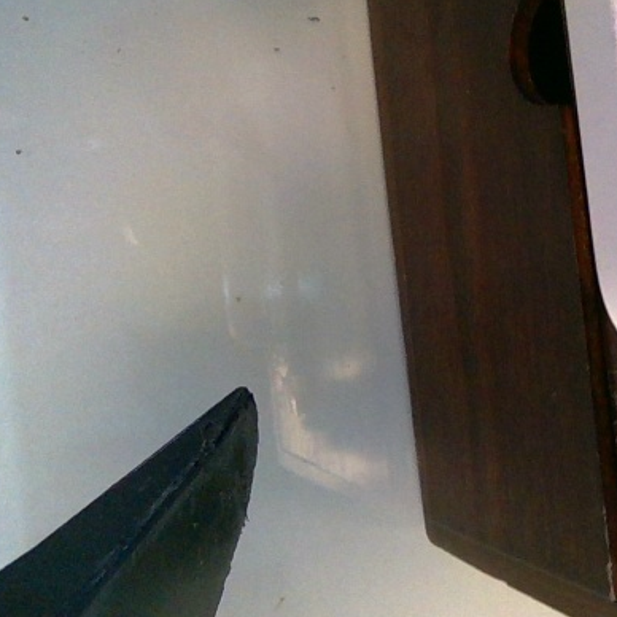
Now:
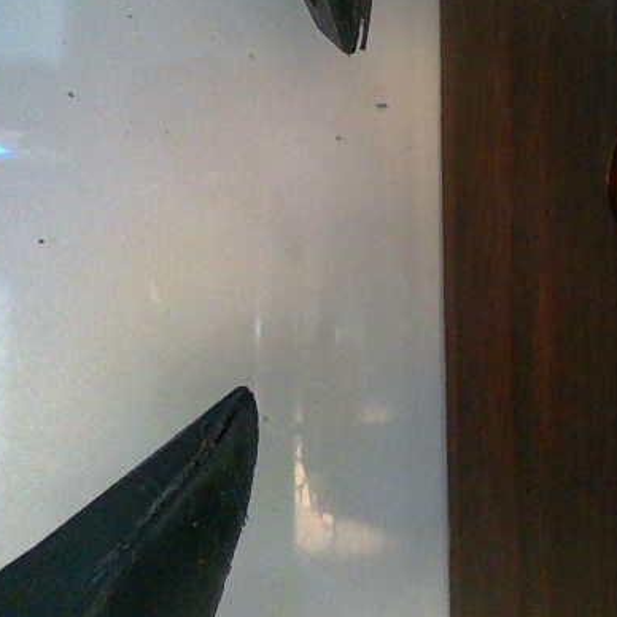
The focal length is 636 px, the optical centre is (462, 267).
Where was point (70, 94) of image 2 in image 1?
[25, 18]
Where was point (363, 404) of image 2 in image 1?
[324, 286]
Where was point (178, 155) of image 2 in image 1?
[132, 69]
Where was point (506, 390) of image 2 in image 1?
[446, 254]
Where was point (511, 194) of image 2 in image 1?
[436, 84]
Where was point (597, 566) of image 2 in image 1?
[526, 372]
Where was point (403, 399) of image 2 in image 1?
[359, 281]
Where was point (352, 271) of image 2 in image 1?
[302, 169]
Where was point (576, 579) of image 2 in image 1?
[512, 388]
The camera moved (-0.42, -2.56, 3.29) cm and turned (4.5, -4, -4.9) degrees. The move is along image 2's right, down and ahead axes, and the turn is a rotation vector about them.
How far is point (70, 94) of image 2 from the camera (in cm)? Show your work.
In image 1: (25, 18)
Lens distortion: too large to triangulate
Estimated depth: about 19.4 cm
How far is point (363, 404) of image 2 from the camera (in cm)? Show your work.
In image 1: (324, 286)
Lens distortion: small
With the camera's turn undone = (324, 286) rotated by (-4.5, 4, 4.9) degrees = (366, 326)
Shift in y = 326 - 404 = -78 px
Pixels from centre = 326 - 267 = 59 px
Depth = (focal length * move down - pixels from centre * move ahead) / shift = (636 * (-2.56) - 59 * 3.29) / (-78) = (-1628.16 - 194.11) / (-78) = -1822.27 / (-78) = 23.4 cm
